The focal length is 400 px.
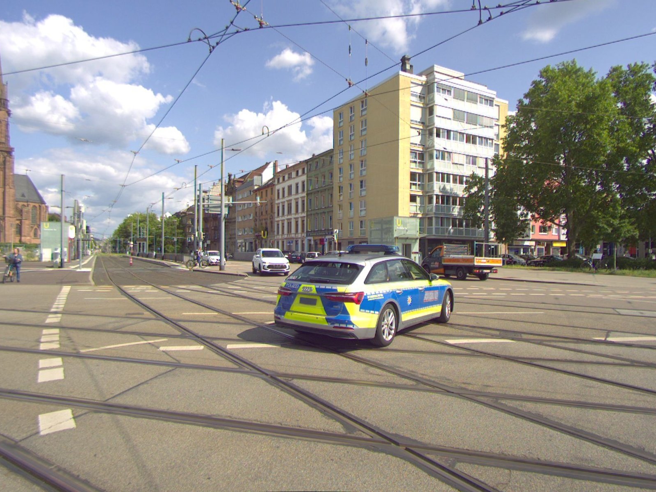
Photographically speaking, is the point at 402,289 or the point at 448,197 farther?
the point at 448,197

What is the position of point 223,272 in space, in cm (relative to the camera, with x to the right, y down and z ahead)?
(-656, 160, 2513)

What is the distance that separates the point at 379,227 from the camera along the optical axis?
113 ft

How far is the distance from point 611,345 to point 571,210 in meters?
48.8

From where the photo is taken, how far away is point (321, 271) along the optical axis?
5.95m

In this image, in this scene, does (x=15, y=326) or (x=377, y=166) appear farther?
(x=377, y=166)

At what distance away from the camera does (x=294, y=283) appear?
6.08 meters

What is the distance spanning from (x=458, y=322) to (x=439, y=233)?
1761 inches

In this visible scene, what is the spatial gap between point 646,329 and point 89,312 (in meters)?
11.9

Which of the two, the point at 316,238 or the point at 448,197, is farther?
the point at 316,238

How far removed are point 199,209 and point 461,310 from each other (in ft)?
93.4

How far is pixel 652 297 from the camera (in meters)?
13.5

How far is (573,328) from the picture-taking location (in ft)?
26.9

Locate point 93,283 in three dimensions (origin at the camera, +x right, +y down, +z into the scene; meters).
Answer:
(-9.65, 1.50, 16.19)

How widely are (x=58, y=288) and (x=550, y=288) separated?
61.1 feet

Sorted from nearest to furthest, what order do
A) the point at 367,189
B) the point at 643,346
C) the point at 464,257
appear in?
the point at 643,346
the point at 464,257
the point at 367,189

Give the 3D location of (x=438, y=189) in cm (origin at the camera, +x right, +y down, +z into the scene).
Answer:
(1381, -685, 5152)

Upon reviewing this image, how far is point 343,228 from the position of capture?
2373 inches

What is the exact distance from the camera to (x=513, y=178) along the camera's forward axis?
42635 mm

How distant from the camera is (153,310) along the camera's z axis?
31.2ft

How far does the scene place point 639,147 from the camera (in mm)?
42423

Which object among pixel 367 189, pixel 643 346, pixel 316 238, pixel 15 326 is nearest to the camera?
pixel 643 346

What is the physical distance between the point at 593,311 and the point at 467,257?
12.0 meters
